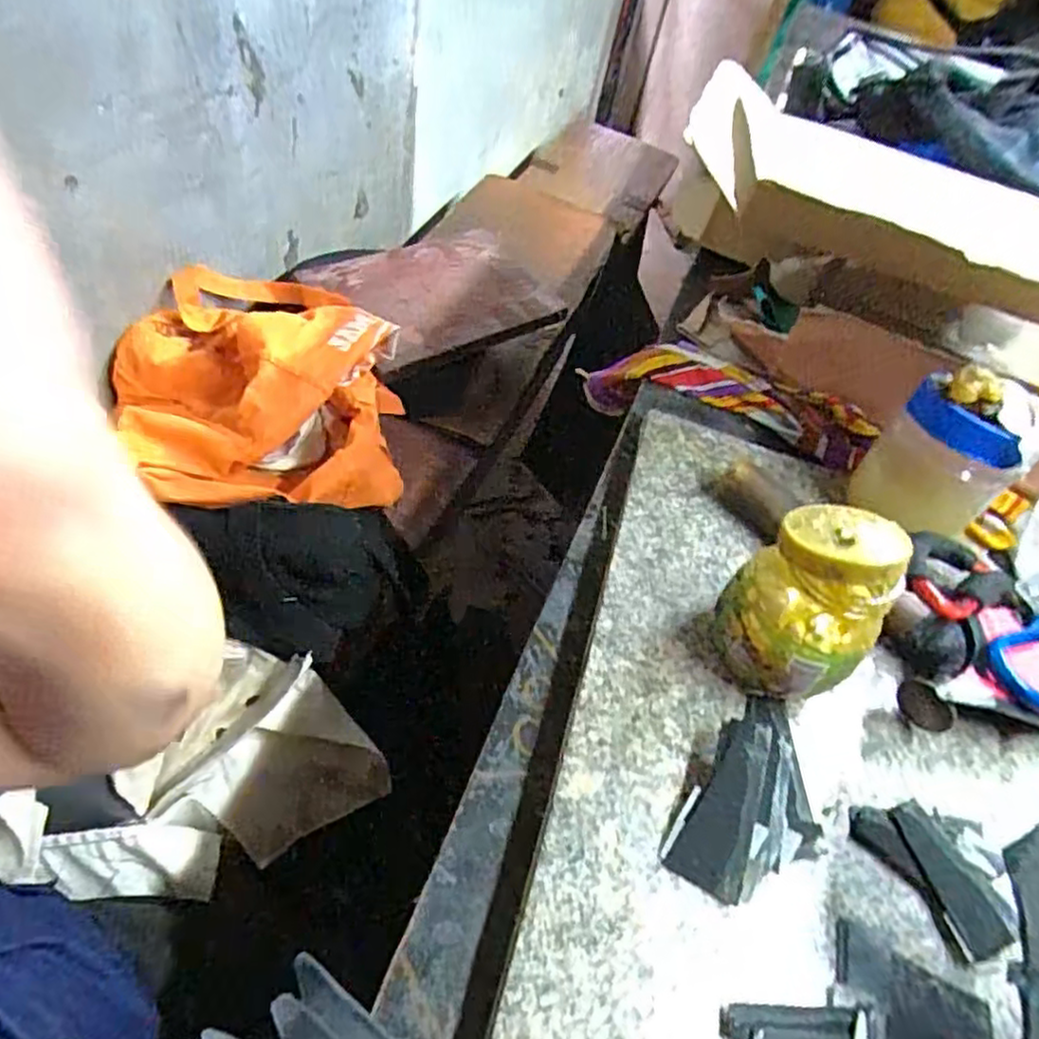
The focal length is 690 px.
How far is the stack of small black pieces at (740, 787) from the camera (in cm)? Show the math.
Edges: (786, 707), (692, 884)
Actual size ≈ 9.3 cm
Size in the image = sqrt((786 - 692)^2 + (884 - 707)^2) = 200 px
Depth = focal length * actual size / size in the image = 690 * 9.3 / 200 = 32.1 cm
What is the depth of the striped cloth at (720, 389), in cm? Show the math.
Edges: (580, 371), (874, 441)
Actual size ≈ 24.6 cm
Size in the image = sqrt((874 - 580)^2 + (441 - 371)^2) = 302 px
Depth = focal length * actual size / size in the image = 690 * 24.6 / 302 = 56.2 cm
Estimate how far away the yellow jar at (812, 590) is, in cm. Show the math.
Edges: (884, 518), (739, 685)
Actual size ≈ 11.0 cm
Size in the image = sqrt((884 - 739)^2 + (685 - 518)^2) = 221 px
Depth = focal length * actual size / size in the image = 690 * 11.0 / 221 = 34.3 cm
